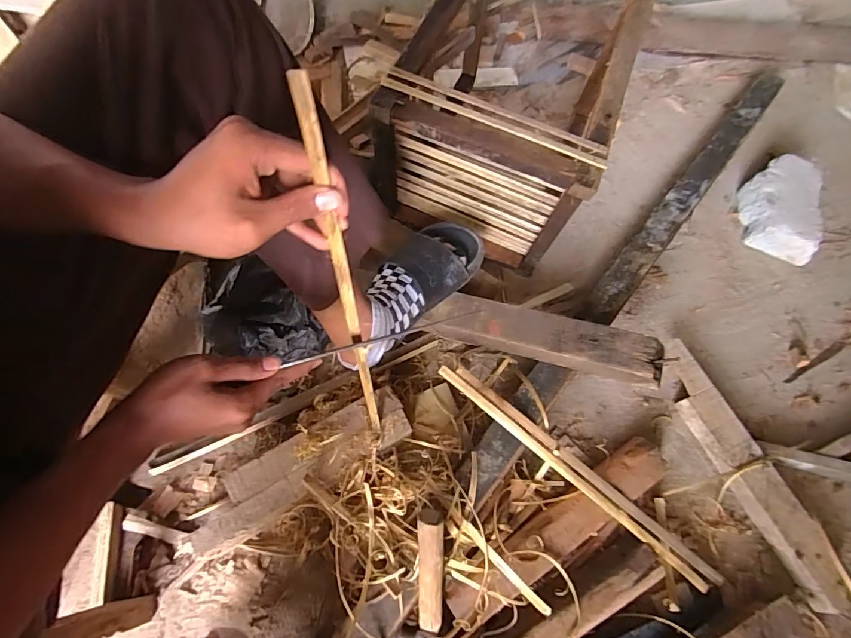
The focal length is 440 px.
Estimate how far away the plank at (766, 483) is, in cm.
66.2
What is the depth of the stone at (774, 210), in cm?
86.3
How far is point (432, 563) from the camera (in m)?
0.50
